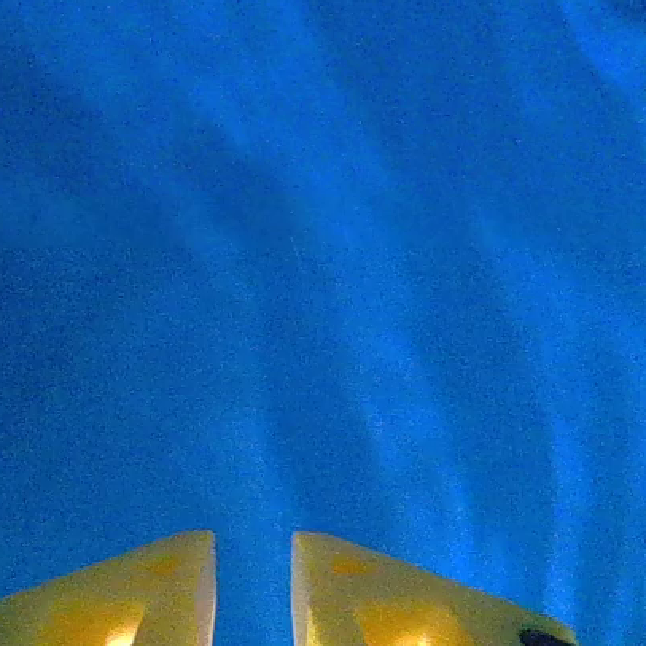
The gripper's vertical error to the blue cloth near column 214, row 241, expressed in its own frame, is 2.4 cm up.
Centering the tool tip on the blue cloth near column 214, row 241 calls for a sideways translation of 1.0 cm left.
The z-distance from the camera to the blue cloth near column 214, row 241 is 15.4 cm.
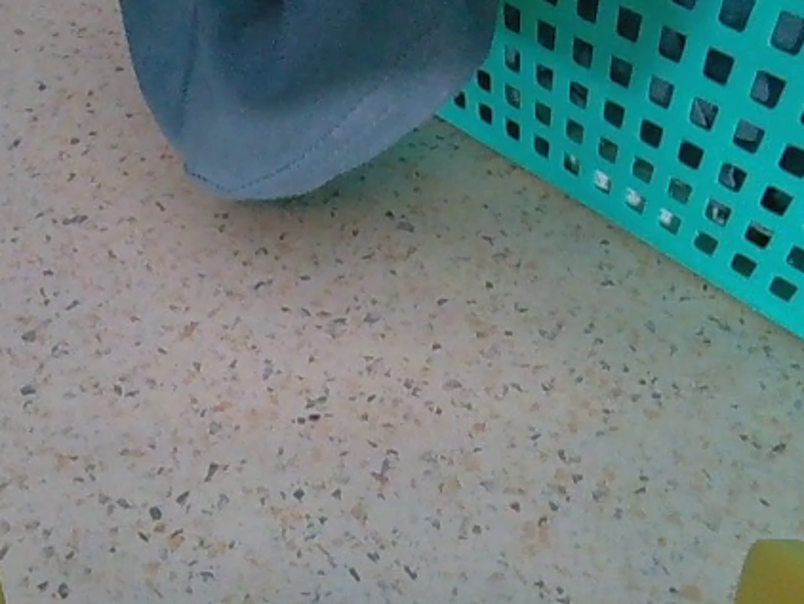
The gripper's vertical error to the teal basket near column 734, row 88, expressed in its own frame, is 4.5 cm up.
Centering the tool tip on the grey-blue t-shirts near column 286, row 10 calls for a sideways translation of 1.5 cm left.
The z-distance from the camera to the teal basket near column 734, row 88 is 14.6 cm.
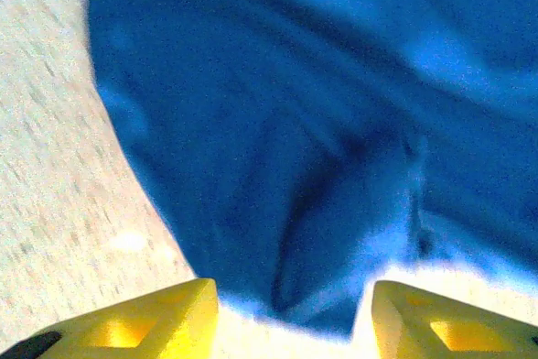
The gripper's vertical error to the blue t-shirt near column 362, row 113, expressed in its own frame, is 1.6 cm up.
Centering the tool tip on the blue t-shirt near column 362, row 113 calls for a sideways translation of 3.3 cm right.
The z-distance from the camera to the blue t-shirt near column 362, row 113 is 17.7 cm.
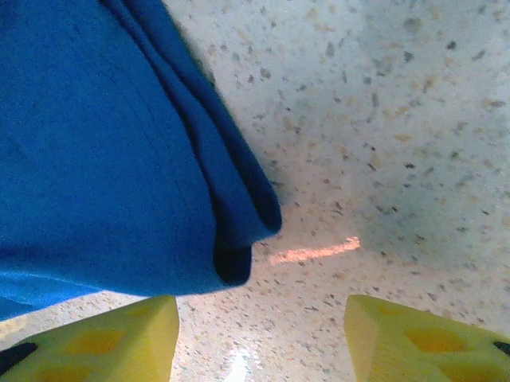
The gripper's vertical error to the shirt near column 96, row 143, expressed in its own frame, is 3.7 cm up.
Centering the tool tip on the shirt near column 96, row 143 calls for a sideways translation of 6.3 cm left.
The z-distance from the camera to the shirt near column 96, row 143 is 11.9 cm.
